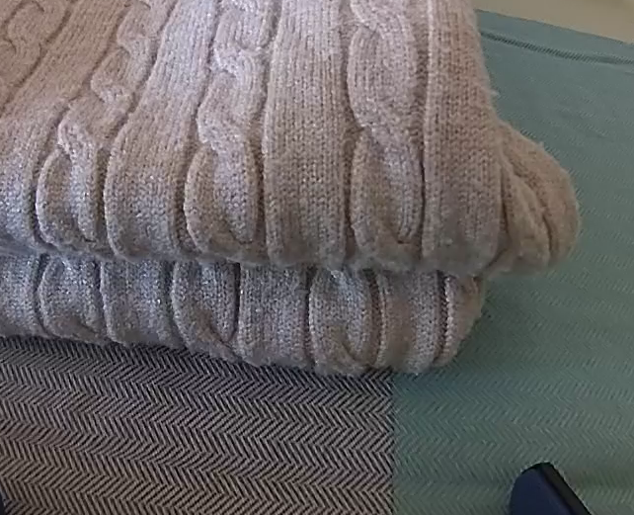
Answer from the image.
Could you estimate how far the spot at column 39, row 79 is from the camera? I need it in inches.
4.3
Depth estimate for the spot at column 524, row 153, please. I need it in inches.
4.0
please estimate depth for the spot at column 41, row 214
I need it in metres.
0.098
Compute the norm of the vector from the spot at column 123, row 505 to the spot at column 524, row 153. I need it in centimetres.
10.0
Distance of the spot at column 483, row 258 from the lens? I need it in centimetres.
10.2
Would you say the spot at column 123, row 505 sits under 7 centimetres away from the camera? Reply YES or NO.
NO
